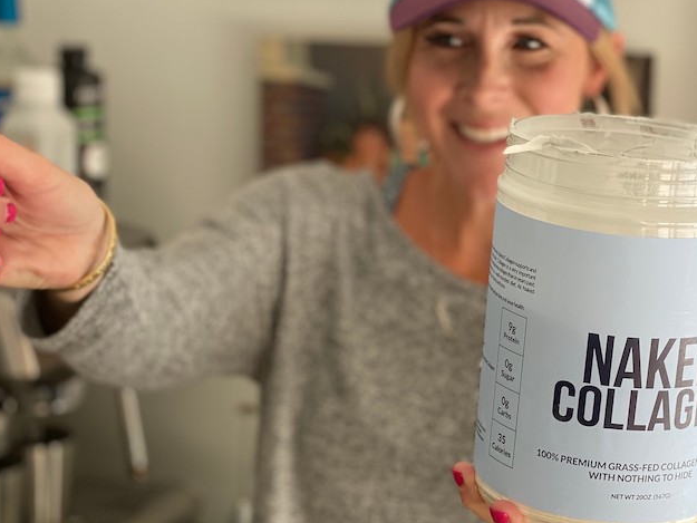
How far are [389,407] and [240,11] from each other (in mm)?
638

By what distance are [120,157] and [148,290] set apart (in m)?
0.67

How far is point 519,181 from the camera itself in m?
0.51

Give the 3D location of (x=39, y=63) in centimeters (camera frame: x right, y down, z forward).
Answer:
(-41, -26, 143)

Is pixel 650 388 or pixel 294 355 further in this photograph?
pixel 294 355

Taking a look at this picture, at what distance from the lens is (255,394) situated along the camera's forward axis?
140cm

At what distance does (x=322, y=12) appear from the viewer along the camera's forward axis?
127 centimetres

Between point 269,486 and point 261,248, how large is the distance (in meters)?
0.20

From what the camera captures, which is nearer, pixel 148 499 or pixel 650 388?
pixel 650 388

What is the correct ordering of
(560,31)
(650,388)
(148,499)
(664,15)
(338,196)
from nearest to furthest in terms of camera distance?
(650,388) → (560,31) → (338,196) → (664,15) → (148,499)

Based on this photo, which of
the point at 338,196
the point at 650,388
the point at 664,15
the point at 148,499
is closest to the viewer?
the point at 650,388

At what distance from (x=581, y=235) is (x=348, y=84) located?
819 mm

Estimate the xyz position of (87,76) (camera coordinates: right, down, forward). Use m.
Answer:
(-0.31, -0.22, 1.28)

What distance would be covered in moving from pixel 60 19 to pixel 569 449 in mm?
1102

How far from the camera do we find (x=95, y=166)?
1285 millimetres

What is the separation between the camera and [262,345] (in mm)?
942

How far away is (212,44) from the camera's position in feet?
4.40

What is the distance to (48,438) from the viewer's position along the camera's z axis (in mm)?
1200

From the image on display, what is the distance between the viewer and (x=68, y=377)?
1.16m

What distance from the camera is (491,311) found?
53 cm

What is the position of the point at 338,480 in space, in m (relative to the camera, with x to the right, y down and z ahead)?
(-0.01, 0.18, 0.89)

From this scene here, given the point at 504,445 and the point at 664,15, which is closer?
the point at 504,445

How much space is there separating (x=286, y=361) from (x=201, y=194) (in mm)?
518
